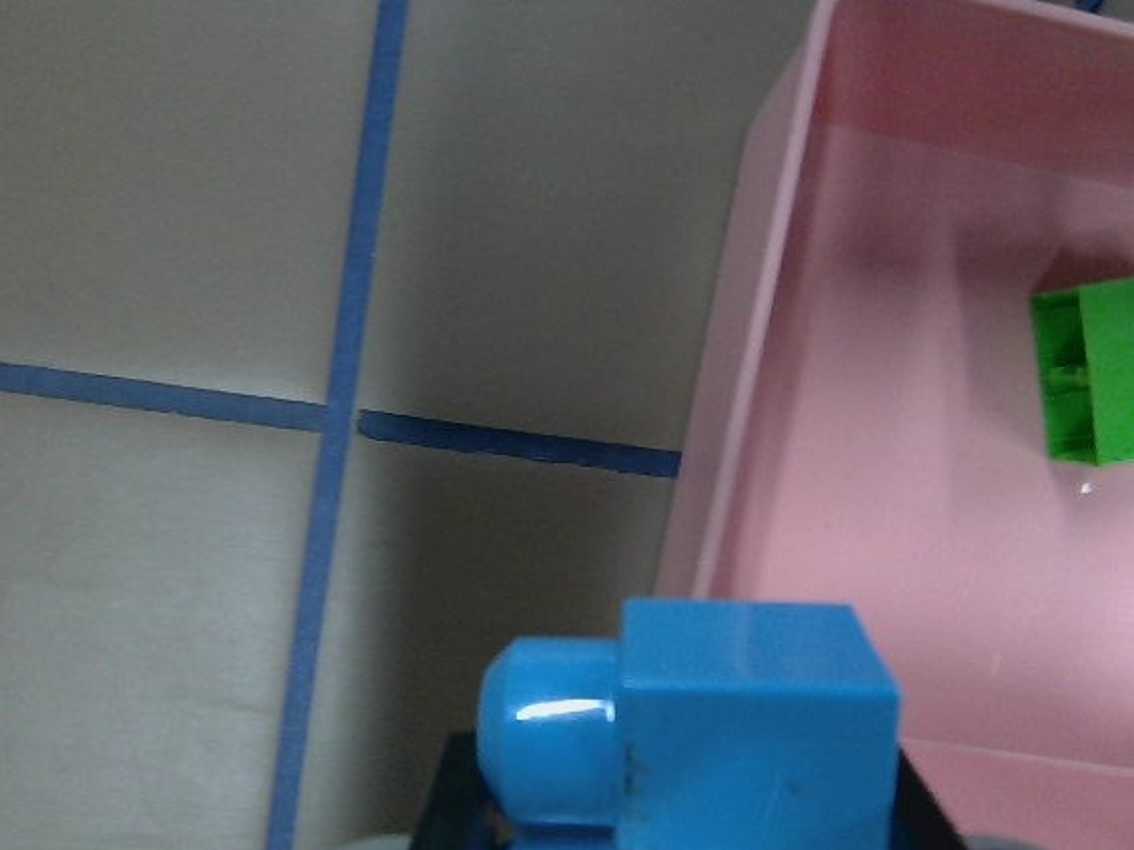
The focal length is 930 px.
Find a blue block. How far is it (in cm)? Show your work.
Position in the image: (728, 744)
Opposite edges: (481, 757), (896, 757)
Size in pixels = 896 − 481 = 415 px
Physical size ≈ 5.6 cm
Distance from the camera = focal length × physical size ÷ size in pixels = 930 × 5.6 ÷ 415 = 12.5 cm
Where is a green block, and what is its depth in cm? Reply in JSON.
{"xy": [1128, 395], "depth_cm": 31.8}
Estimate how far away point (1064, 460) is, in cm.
35.1
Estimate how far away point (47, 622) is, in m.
0.328
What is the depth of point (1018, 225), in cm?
34.5
